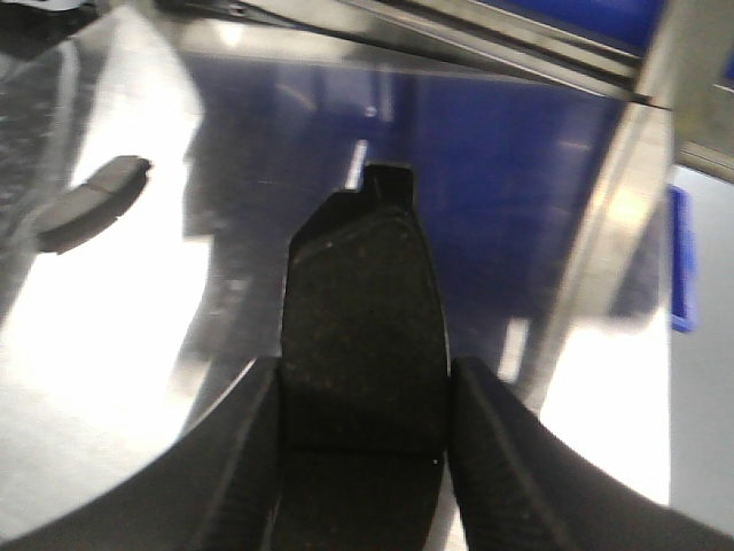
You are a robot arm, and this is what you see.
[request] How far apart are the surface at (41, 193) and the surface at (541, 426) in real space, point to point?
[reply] 453 mm
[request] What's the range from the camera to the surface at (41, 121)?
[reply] 503 mm
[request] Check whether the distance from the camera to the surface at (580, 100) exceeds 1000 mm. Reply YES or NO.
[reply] NO
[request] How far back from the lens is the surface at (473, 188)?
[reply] 463 mm
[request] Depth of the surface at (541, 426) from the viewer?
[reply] 92 mm
